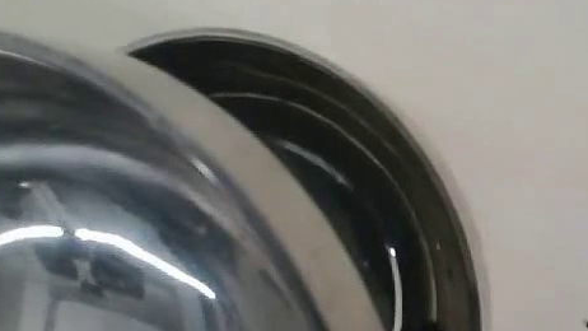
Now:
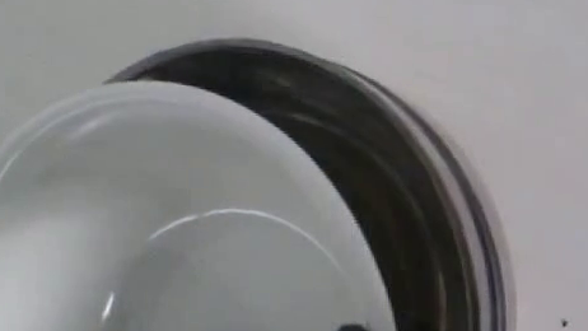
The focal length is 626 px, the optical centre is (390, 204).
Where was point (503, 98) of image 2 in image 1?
[483, 79]
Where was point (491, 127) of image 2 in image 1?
[475, 112]
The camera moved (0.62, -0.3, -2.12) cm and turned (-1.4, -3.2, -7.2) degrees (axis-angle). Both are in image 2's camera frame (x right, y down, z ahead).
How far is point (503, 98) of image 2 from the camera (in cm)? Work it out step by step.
Match in image 1: (483, 79)
Lens distortion: small
Corrected for the turn = (483, 79) rotated by (1.4, 3.2, 7.2) degrees = (536, 77)
Disparity in x = 536 - 503 = 33 px
Pixels from centre = 536 - 390 = 146 px
Depth = (focal length * move right - pixels from centre * move ahead) / disparity = (626 * 0.62 - 146 * (-2.12)) / 33 = (388.12 - (-309.52)) / 33 = 697.64 / 33 = 21.1 cm
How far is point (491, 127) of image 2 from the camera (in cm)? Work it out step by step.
Match in image 1: (475, 112)
Lens distortion: small
Corrected for the turn = (475, 112) rotated by (1.4, 3.2, 7.2) degrees = (523, 109)
Disparity in x = 523 - 491 = 32 px
Pixels from centre = 523 - 390 = 133 px
Depth = (focal length * move right - pixels from centre * move ahead) / disparity = (626 * 0.62 - 133 * (-2.12)) / 32 = (388.12 - (-281.96)) / 32 = 670.08 / 32 = 20.9 cm
